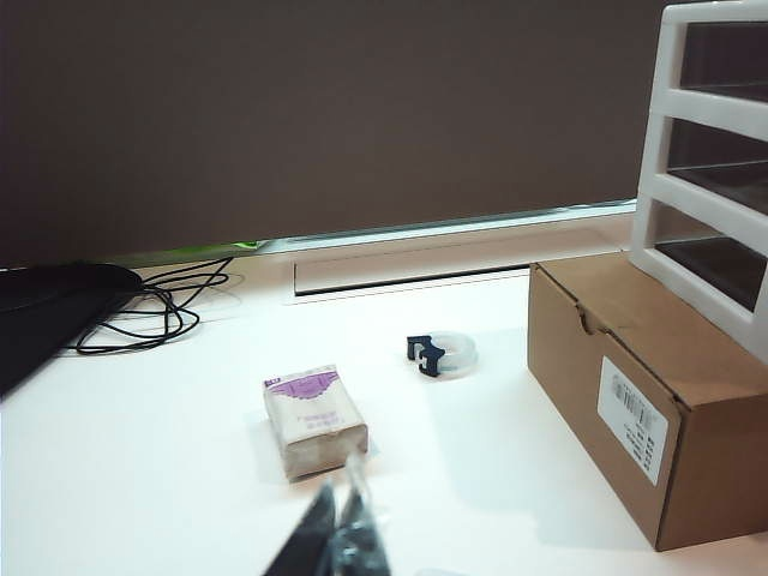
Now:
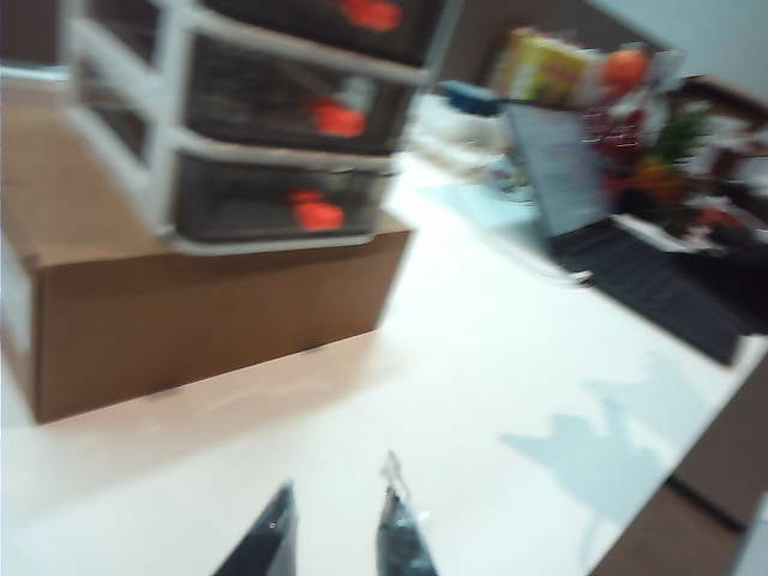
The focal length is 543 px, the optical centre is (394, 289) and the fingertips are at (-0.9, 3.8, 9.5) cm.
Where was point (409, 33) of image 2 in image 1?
out of view
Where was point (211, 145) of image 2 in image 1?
out of view
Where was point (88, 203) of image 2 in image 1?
[693, 339]
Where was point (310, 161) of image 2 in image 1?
out of view
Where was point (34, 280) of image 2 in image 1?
[677, 417]
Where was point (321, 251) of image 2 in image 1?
out of view
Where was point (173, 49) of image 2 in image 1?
out of view
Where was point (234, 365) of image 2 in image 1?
out of view
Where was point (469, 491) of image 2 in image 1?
out of view
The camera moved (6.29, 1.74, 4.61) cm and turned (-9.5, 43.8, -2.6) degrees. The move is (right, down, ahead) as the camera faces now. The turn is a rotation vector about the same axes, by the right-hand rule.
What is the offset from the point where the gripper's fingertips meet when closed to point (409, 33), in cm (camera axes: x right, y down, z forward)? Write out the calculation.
In image 1: out of view, so can't triangulate
Depth ~ 29.4 cm
Right of the camera = (x - centre x) * depth / focal length = (409 - 394) * 29.4 / 543 = 0.8 cm
Down from the camera = (y - centre y) * depth / focal length = (33 - 289) * 29.4 / 543 = -13.9 cm
Offset = (right, down, depth) - fingertips = (0.8, -13.9, 29.4) - (-0.9, 3.8, 9.5) = (1.7, -17.7, 19.9) cm
Would closing now pinch that exact spot? no
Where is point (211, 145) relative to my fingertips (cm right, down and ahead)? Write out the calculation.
In image 1: out of view, so can't triangulate
Depth ~ 24.7 cm
Right of the camera = (x - centre x) * depth / focal length = (211 - 394) * 24.7 / 543 = -8.3 cm
Down from the camera = (y - centre y) * depth / focal length = (145 - 289) * 24.7 / 543 = -6.6 cm
Offset = (right, down, depth) - fingertips = (-8.3, -6.6, 24.7) - (-0.9, 3.8, 9.5) = (-7.4, -10.4, 15.2) cm
Would closing now pinch that exact spot? no
